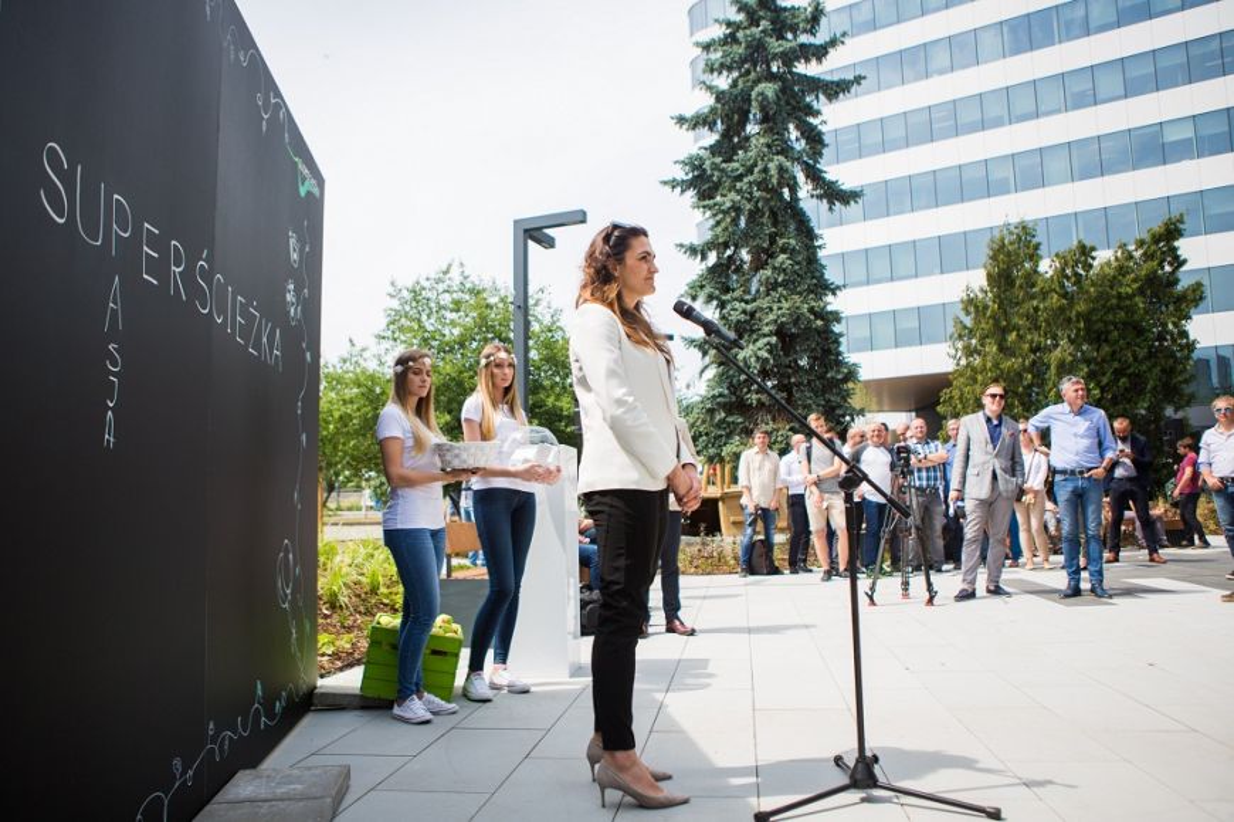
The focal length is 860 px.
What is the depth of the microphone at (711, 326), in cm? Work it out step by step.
Edges: (675, 302), (739, 348)
Physical size across the line of sight ≈ 31.4 cm
Size in pixels = √((739 − 675)² + (348 − 302)²) = 79 px
Distance from the camera = focal length × physical size ÷ size in pixels = 860 × 31.4 ÷ 79 = 341.8 cm
